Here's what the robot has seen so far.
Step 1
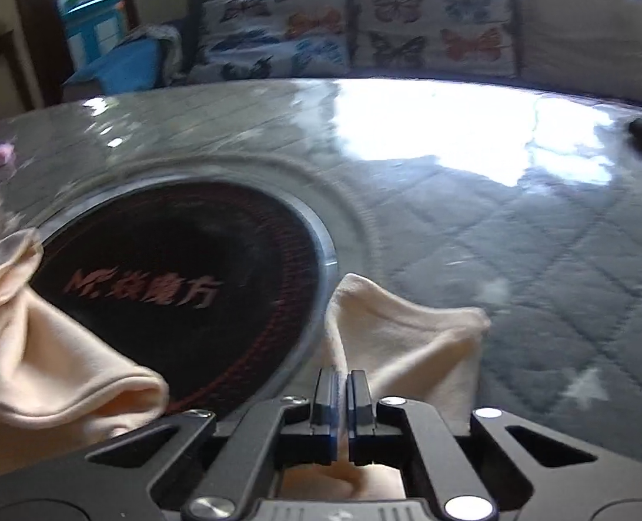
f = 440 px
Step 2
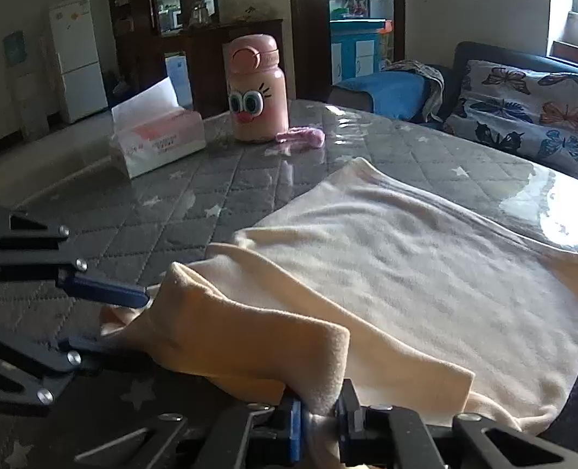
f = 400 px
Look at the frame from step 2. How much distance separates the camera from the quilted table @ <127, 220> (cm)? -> 42.0 centimetres
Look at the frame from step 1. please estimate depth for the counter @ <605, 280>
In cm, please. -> 21.3 centimetres
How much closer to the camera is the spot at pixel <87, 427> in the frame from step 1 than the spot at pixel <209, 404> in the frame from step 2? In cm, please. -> 5.8 centimetres
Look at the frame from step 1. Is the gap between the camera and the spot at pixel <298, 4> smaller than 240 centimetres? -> yep
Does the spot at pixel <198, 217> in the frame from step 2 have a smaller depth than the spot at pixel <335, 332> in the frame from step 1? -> nope
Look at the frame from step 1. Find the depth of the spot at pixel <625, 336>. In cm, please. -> 18.3 centimetres
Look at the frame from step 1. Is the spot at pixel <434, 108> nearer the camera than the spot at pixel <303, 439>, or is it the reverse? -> the spot at pixel <303, 439>
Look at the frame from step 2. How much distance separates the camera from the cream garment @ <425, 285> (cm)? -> 29.0 centimetres
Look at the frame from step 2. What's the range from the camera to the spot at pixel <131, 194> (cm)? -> 47.7 centimetres
